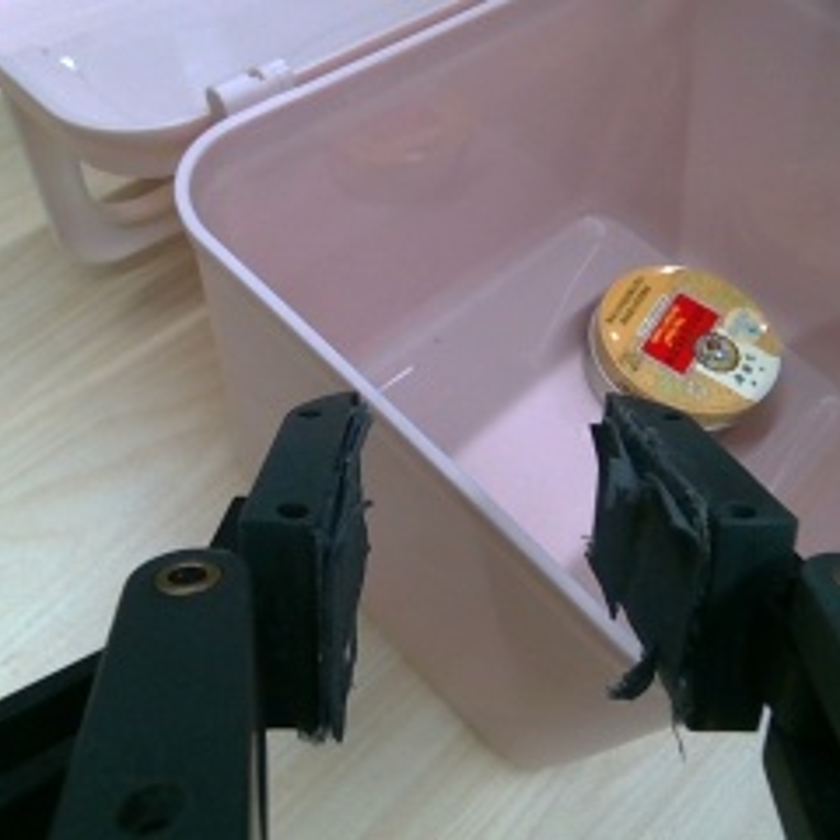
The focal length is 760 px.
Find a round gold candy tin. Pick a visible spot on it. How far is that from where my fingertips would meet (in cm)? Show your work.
Where the fingertips would meet: pixel (484, 470), depth ≈ 11.4 cm
Round gold candy tin: pixel (684, 341), depth ≈ 28.3 cm
Ahead = object depth − fingertip depth = 28.3 − 11.4 = 16.9 cm
Right of the fingertips ≈ 8.9 cm
Down from the fingertips ≈ -3.7 cm
Straight-line distance = √(ahead² + right² + down²) = √(16.9² + 8.9² + (-3.7)²) = 19.5 cm
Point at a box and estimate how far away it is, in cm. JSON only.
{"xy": [789, 145], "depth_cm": 27.1}
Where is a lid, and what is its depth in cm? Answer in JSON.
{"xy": [117, 61], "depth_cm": 23.3}
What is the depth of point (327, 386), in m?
0.14
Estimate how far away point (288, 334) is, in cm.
13.7
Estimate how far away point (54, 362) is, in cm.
27.8
